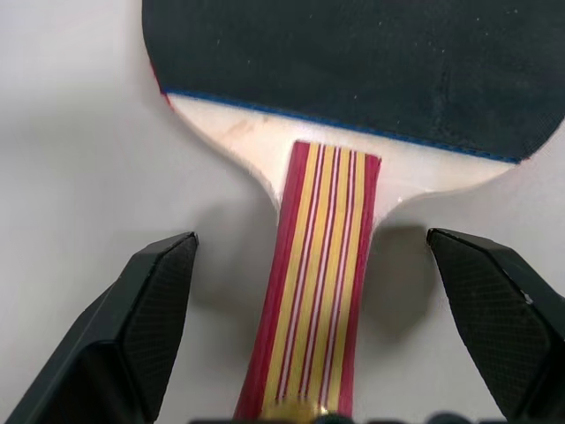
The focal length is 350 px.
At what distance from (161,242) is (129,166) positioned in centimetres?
3.9

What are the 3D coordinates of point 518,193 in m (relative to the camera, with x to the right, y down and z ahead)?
(0.082, -0.006, 0.117)

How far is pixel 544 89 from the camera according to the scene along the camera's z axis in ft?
0.36

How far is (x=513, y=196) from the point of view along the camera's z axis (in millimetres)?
117

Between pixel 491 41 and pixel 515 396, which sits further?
pixel 491 41

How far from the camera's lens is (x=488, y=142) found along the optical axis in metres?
0.11

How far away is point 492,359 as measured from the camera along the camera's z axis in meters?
0.07

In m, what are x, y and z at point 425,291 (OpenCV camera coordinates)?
(0.044, 0.024, 0.104)

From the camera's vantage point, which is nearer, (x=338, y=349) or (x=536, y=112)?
(x=338, y=349)

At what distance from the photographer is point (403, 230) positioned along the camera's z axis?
4.42 inches

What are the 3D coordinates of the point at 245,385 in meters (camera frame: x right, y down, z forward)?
(-0.007, 0.038, 0.076)

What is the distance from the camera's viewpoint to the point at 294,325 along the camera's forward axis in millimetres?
78

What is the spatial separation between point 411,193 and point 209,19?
0.268 feet

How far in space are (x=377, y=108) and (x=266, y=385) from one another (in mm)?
82

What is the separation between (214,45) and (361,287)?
8.5 cm

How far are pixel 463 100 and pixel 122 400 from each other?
11.9 centimetres

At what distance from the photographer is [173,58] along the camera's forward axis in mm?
106

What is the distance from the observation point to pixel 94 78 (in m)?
0.12

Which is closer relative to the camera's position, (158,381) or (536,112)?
(158,381)

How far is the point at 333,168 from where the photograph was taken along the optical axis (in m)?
0.09

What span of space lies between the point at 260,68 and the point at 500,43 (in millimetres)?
78
